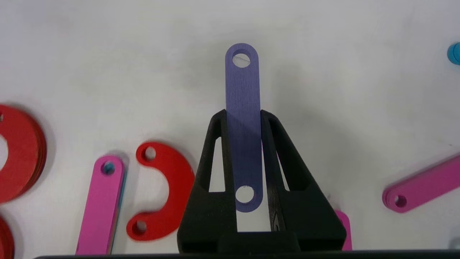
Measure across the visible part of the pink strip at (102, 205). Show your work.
Actual span ≈ 2.2 cm
Edge pixels: (86, 202), (119, 209)
Span in pixels = √((119 - 86)² + (209 - 202)²) = 34 px
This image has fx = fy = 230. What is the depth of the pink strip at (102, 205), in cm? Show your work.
Distance from the camera = focal length · actual span / span in pixels = 230 · 2.2 / 34 = 14.9 cm
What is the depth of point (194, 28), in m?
0.18
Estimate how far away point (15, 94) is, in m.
0.17
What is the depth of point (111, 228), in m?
0.16
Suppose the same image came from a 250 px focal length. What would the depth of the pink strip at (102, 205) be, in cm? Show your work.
Distance from the camera = focal length · actual span / span in pixels = 250 · 2.2 / 34 = 16.2 cm
